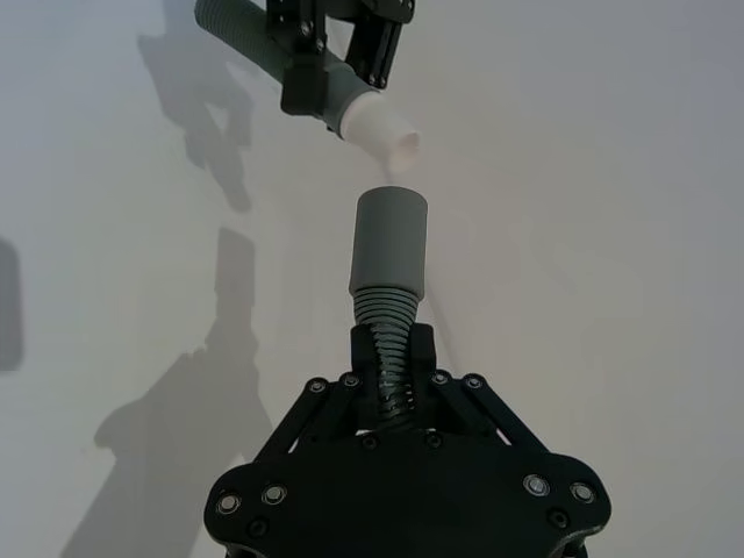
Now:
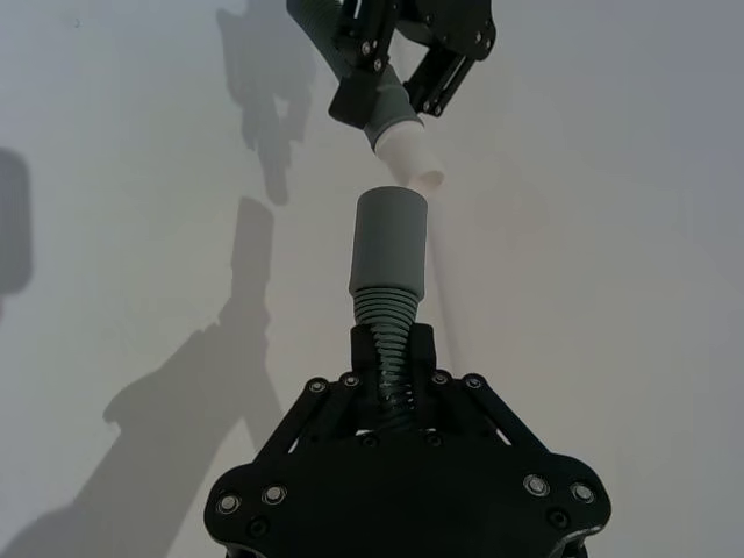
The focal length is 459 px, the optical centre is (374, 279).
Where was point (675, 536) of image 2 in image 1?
[687, 485]
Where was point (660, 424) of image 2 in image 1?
[652, 379]
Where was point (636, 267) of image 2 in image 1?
[601, 231]
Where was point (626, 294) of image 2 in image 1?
[596, 259]
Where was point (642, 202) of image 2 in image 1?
[594, 168]
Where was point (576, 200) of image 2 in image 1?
[532, 177]
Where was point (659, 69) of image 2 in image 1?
[586, 38]
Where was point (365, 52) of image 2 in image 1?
moved
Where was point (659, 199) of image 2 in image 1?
[610, 161]
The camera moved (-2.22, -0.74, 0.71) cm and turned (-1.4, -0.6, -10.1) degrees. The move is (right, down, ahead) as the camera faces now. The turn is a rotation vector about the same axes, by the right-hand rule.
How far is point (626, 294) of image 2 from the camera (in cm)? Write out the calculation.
Match in image 1: (596, 259)
Lens distortion: small
Without the rotation = (596, 259) rotated by (1.4, 0.6, 10.1) degrees = (603, 288)
Parallax in x = 603 - 626 = -23 px
Pixels from centre = 603 - 374 = 229 px
Depth = (focal length * move right - pixels from centre * move ahead) / parallax = (459 * (-2.22) - 229 * 0.71) / (-23) = (-1018.98 - 162.59) / (-23) = -1181.57 / (-23) = 51.4 cm
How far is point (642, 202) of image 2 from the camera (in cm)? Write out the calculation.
Match in image 1: (594, 168)
Lens distortion: small
Without the rotation = (594, 168) rotated by (1.4, 0.6, 10.1) degrees = (618, 197)
Parallax in x = 618 - 642 = -24 px
Pixels from centre = 618 - 374 = 244 px
Depth = (focal length * move right - pixels from centre * move ahead) / parallax = (459 * (-2.22) - 244 * 0.71) / (-24) = (-1018.98 - 173.24) / (-24) = -1192.22 / (-24) = 49.7 cm
